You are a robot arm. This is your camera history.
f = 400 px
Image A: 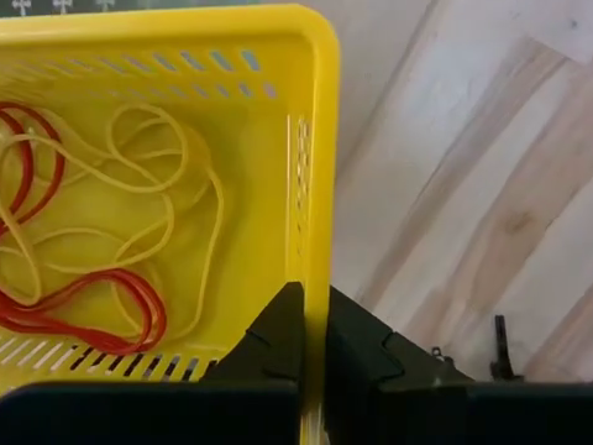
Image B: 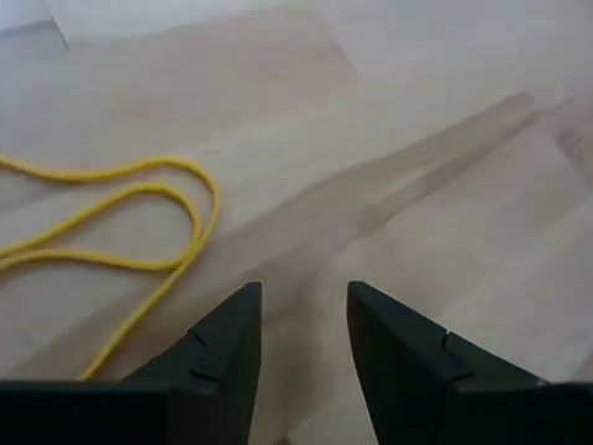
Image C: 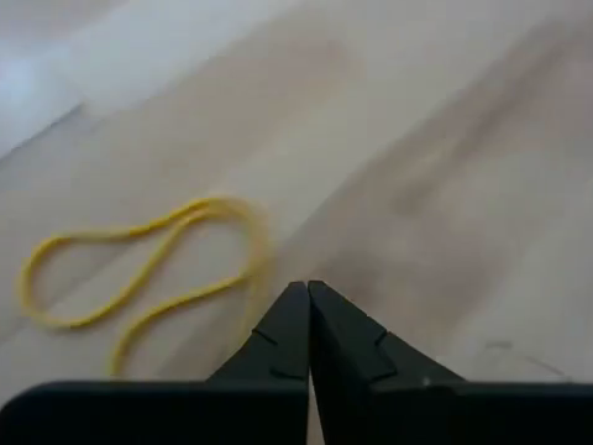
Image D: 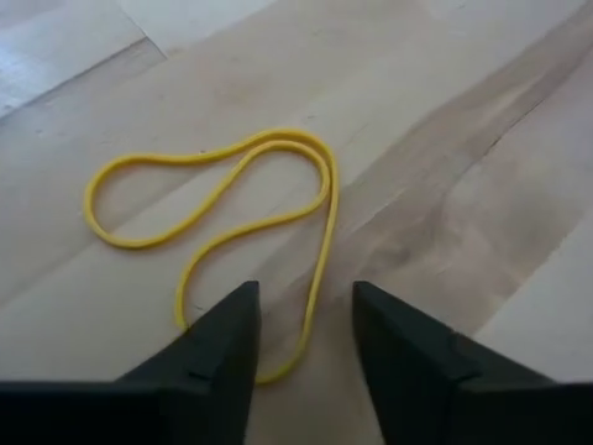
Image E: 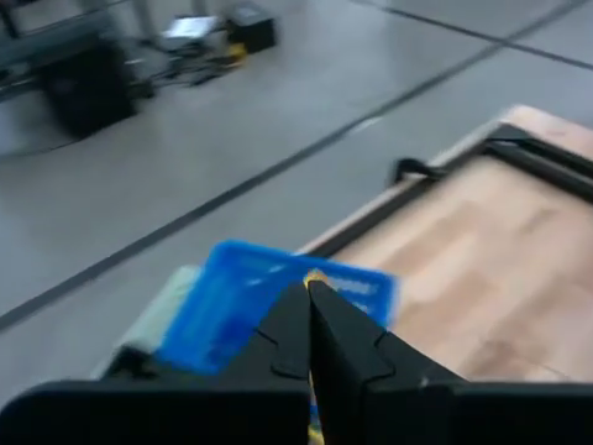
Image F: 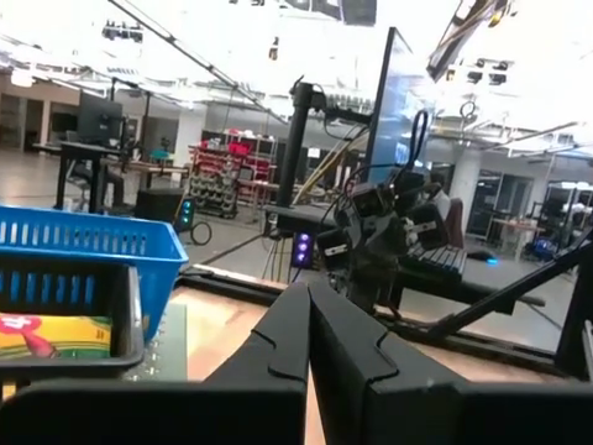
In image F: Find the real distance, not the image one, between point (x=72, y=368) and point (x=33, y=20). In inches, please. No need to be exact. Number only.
260
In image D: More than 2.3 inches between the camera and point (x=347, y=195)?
yes
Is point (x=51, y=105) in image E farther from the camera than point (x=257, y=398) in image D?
yes
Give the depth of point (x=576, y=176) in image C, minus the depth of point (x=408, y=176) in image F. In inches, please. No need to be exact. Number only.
-19
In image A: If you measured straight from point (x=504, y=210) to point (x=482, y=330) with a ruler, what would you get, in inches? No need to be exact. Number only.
4
